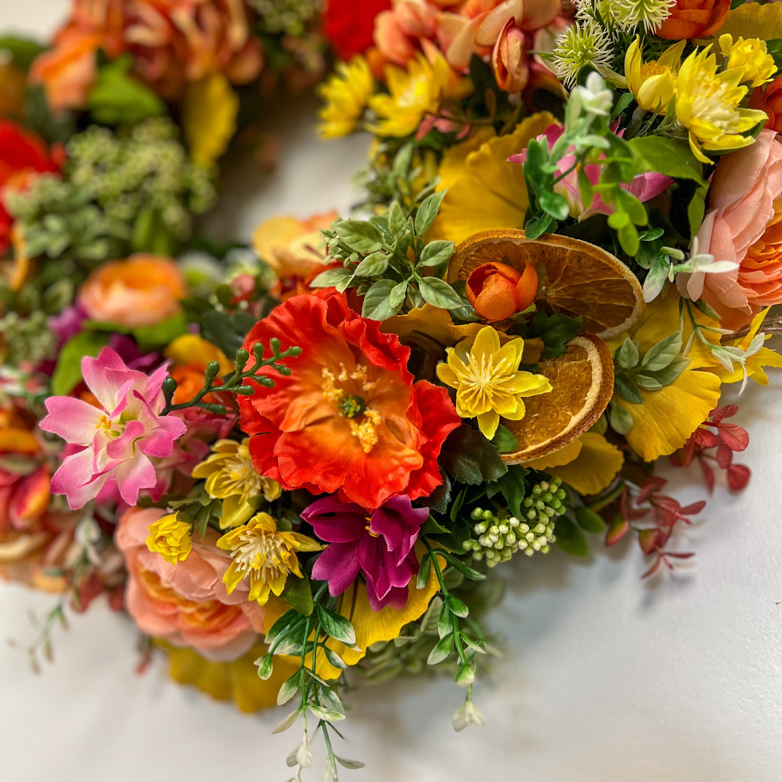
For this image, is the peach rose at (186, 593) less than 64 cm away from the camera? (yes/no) yes
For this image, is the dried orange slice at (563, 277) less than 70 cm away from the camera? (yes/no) yes
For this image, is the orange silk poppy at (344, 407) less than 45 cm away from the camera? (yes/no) yes
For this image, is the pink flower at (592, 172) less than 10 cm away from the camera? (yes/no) no
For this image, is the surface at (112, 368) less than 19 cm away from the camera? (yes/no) no
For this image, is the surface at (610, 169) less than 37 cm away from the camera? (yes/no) yes
